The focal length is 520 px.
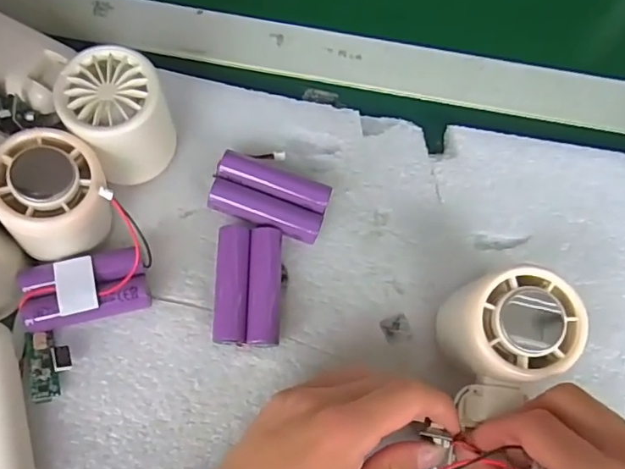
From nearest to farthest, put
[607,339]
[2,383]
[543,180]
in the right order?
[2,383] < [607,339] < [543,180]

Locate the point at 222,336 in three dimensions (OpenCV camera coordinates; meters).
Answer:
(-0.050, 0.056, 0.275)

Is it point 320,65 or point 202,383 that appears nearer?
point 202,383

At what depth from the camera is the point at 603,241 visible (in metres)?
0.331

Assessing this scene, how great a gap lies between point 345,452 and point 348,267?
0.122 m

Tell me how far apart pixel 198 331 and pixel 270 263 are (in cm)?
5.5

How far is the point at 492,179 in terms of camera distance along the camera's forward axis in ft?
1.114

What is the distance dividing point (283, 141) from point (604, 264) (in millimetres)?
205

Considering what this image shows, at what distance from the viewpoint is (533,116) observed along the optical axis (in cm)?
37.1

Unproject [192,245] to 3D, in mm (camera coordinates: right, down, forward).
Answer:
(-72, 8, 305)

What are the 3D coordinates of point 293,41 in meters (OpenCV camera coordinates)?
(-0.016, -0.129, 0.378)

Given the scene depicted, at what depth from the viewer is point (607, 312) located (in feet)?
1.028

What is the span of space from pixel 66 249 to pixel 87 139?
0.194 ft

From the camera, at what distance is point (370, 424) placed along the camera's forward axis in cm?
22.1

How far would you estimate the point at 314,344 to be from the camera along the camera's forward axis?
29.2 centimetres

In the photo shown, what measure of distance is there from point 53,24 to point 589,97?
364mm

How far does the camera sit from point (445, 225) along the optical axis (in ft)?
1.067

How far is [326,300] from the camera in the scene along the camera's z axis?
30.3 centimetres

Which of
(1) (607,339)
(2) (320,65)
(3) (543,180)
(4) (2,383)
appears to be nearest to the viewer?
(4) (2,383)

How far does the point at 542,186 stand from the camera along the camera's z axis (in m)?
0.340

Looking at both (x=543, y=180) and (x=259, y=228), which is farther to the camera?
(x=543, y=180)

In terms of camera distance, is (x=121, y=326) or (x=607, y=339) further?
(x=607, y=339)
